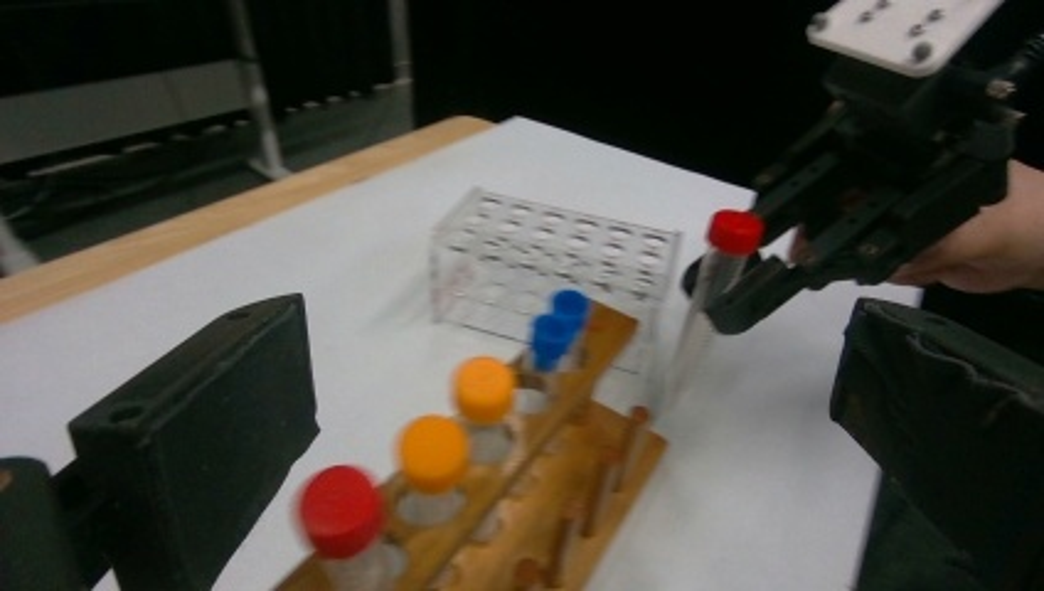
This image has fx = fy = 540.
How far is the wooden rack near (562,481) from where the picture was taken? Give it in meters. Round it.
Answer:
0.27
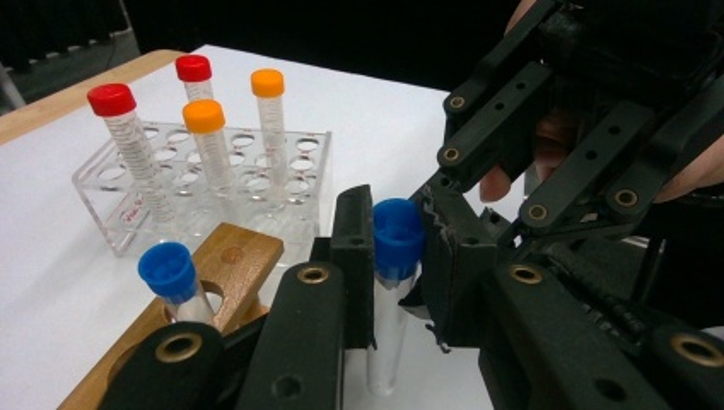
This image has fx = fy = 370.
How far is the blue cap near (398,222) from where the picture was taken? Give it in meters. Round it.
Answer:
0.11
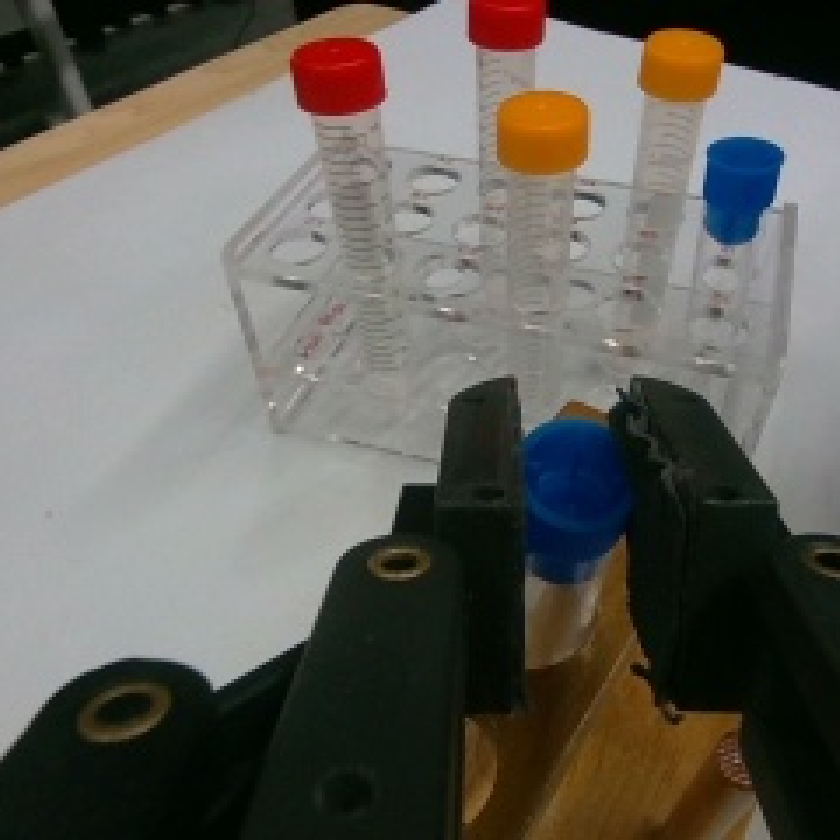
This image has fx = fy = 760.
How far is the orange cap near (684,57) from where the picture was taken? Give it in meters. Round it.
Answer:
0.19
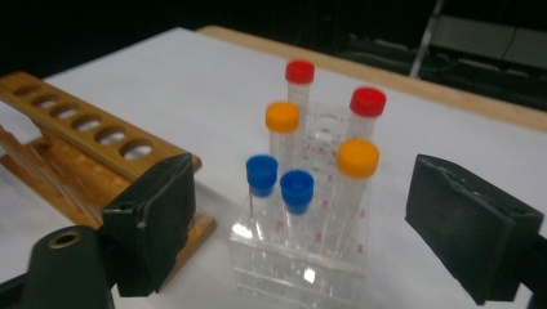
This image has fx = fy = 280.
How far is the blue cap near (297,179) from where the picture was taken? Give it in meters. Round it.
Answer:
0.14
